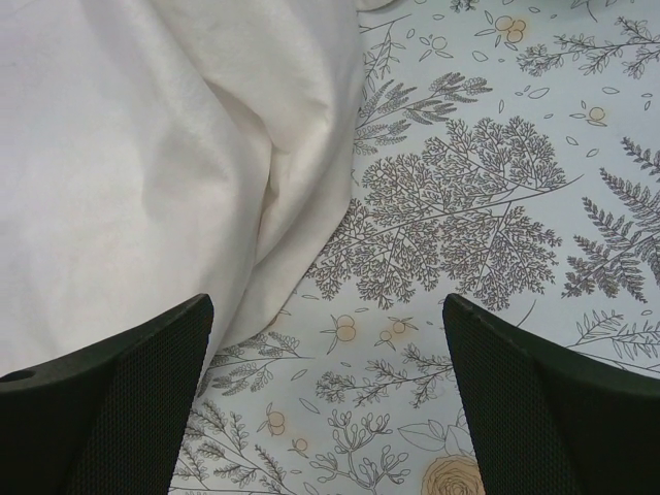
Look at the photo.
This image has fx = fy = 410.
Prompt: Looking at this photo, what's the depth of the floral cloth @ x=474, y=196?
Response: 0.224 m

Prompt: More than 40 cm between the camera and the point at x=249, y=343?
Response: no

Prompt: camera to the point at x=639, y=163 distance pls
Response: 0.212 m

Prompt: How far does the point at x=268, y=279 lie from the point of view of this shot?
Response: 0.241 m

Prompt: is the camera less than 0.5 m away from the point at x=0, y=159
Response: yes

